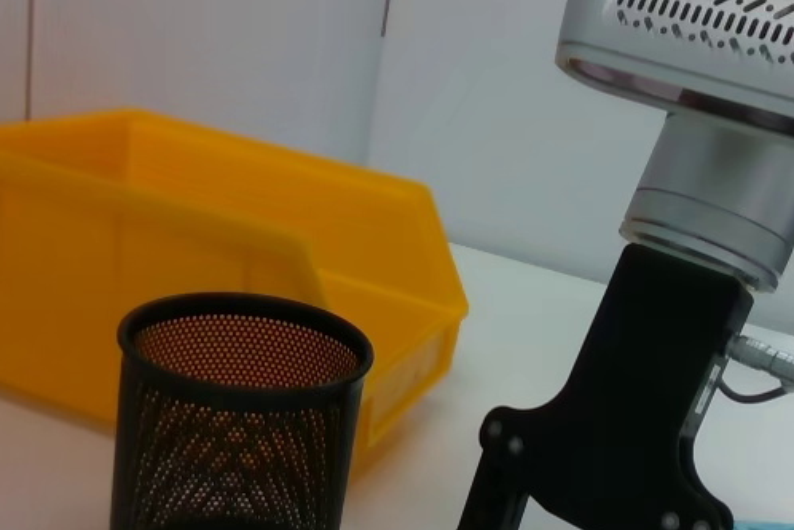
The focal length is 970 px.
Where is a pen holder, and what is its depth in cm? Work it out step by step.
Pixel: (270, 474)
Endpoints: (115, 474), (344, 485)
Apparent span = √((344 - 115)² + (485 - 474)²) = 229 px
Real span ≈ 7.4 cm
Distance = focal length × real span / apparent span = 970 × 7.4 / 229 = 31.3 cm
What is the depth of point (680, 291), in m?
0.29
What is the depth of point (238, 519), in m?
0.31
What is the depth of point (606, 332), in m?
0.30
